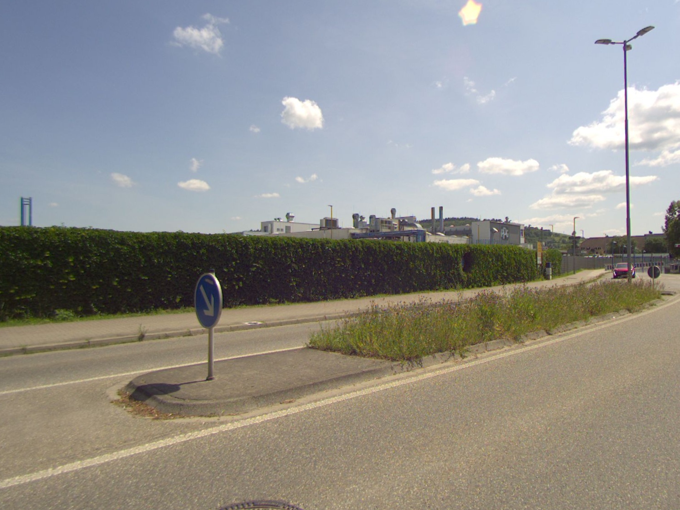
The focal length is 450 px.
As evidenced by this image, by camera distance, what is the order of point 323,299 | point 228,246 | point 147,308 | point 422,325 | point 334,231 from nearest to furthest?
point 422,325
point 147,308
point 228,246
point 323,299
point 334,231

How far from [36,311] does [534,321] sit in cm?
1219

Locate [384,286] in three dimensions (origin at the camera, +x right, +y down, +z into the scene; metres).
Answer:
(2.00, 1.35, 20.05)

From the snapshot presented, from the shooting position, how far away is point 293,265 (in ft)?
54.4

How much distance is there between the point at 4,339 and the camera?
9115mm

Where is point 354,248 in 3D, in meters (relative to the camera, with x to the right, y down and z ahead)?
(0.60, -0.25, 18.60)

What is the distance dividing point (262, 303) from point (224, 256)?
1975 millimetres

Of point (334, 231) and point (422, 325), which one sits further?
point (334, 231)

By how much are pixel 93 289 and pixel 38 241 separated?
1776 millimetres

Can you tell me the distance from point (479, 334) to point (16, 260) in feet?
37.1

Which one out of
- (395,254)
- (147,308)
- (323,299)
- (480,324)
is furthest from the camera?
(395,254)

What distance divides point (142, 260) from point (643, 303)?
1571cm

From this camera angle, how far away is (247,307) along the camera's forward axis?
14.2 meters

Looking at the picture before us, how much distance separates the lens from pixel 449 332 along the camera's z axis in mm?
7101

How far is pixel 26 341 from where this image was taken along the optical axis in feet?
29.5

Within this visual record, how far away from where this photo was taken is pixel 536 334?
846cm

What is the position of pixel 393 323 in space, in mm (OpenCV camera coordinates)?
(901, 1106, 7445)

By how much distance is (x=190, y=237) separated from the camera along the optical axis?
46.8 feet

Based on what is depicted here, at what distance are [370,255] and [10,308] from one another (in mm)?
12352

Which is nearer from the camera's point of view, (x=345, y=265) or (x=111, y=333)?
(x=111, y=333)

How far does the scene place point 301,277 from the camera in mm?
16958

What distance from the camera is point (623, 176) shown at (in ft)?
58.3

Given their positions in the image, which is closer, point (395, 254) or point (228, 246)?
point (228, 246)
